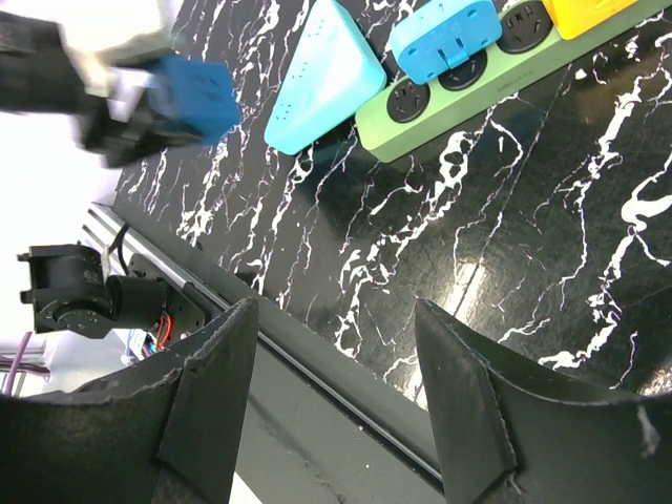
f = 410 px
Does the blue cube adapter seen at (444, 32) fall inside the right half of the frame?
Yes.
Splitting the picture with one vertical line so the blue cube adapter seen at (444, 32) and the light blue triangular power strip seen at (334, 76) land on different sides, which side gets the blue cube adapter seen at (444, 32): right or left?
Right.
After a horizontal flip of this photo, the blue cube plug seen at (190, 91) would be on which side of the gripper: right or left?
Right.
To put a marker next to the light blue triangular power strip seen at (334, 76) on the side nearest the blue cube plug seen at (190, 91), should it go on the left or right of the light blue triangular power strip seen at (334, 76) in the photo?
Left.
